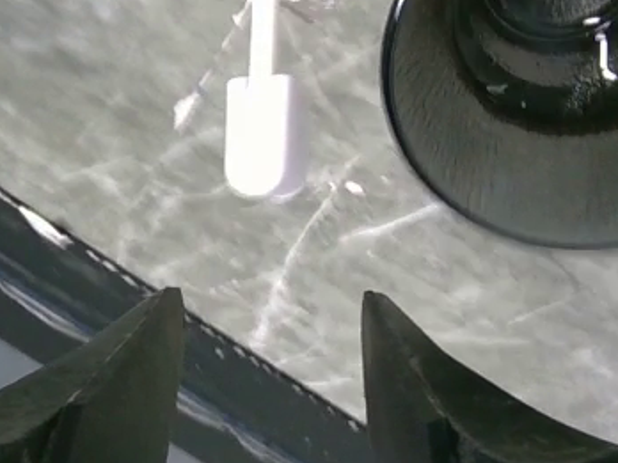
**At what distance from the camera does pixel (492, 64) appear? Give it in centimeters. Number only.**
19.9

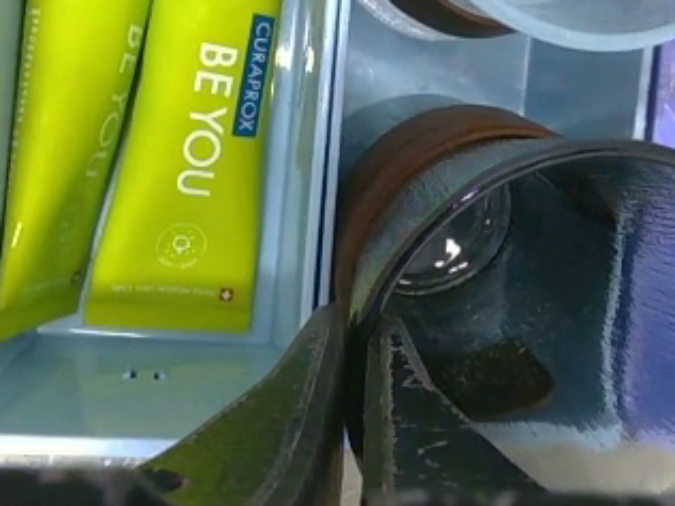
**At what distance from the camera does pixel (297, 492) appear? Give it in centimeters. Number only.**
7.3

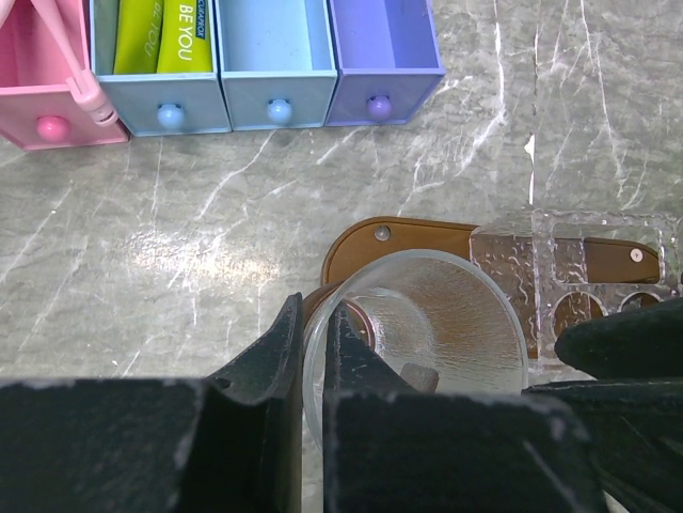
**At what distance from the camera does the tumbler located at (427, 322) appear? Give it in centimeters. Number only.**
18.2

